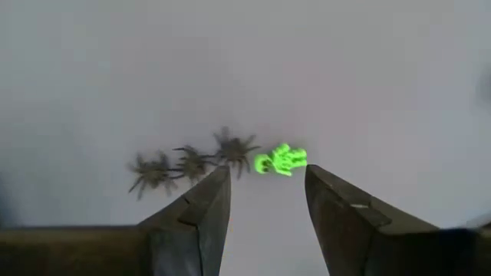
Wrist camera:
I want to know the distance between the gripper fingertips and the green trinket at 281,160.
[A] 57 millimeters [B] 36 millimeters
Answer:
A
